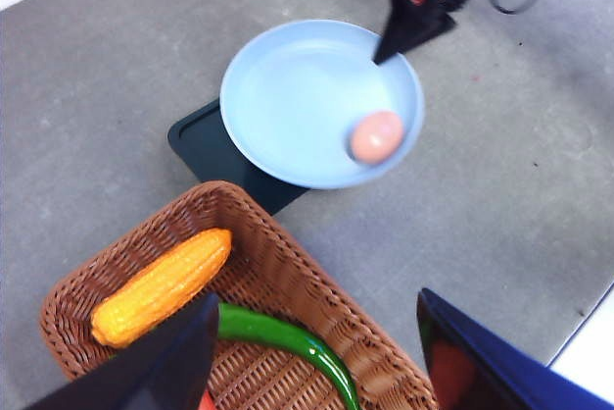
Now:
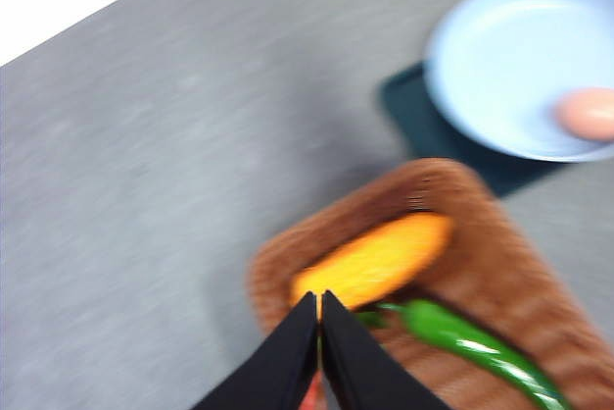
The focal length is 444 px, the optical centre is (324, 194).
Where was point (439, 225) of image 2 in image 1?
[221, 237]
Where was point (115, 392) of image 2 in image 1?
out of view
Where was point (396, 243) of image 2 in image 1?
[182, 259]
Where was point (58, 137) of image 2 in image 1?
out of view
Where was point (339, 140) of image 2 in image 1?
[134, 182]
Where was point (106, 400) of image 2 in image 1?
out of view
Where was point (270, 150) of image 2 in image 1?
[64, 200]
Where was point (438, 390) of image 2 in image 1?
[237, 382]
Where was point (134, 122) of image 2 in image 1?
out of view
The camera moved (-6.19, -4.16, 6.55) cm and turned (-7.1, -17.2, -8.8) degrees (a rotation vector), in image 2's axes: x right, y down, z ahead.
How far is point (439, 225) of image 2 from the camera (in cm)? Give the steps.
Same point in image 1: (221, 237)
Lens distortion: small
With the camera's turn undone = (221, 237) rotated by (7.1, 17.2, 8.8) degrees = (355, 176)
Shift in x = 355 - 439 = -84 px
Pixels from centre = 355 - 324 = 31 px
Depth = (focal length × move right - pixels from centre × move ahead) / shift = (444 × (-6.19) - 31 × 6.55) / (-84) = (-2748.36 - 203.05) / (-84) = -2951.41 / (-84) = 35.1 cm
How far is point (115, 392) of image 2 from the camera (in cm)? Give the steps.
Same point in image 1: out of view, so can't triangulate
Depth ≈ 41.0 cm
